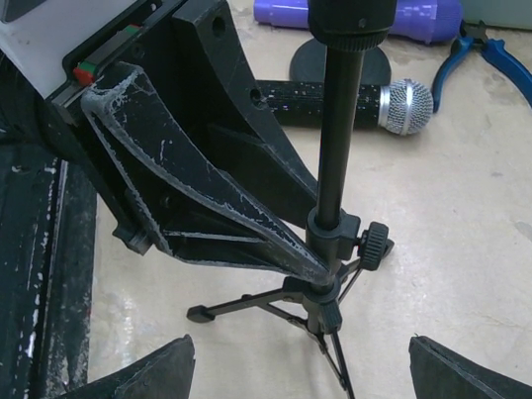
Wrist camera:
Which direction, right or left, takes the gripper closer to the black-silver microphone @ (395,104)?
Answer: right
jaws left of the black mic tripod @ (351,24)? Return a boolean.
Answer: true
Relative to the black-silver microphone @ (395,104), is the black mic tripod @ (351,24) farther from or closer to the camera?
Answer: closer
